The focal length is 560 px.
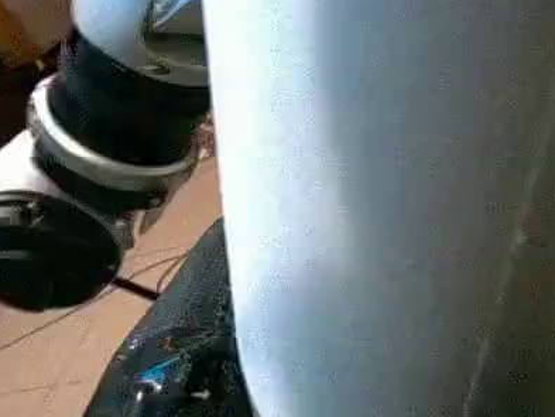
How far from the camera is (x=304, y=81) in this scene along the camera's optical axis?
0.146ft

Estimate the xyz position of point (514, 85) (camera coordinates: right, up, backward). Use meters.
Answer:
(0.017, 0.009, -0.040)

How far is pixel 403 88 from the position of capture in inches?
1.63

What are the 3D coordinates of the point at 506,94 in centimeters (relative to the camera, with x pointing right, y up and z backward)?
(1.7, 0.9, -4.0)

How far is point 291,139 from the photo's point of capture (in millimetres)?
48

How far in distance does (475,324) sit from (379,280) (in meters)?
0.011

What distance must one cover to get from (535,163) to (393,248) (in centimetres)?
1.4

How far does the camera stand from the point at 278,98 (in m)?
0.047

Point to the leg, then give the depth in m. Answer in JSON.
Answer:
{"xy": [421, 146], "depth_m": 0.044}

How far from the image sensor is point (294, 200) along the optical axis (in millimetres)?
51

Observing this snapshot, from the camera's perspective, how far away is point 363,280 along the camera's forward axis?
0.052m

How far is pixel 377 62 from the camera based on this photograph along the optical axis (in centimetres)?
4.1

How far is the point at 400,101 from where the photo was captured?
4.2cm
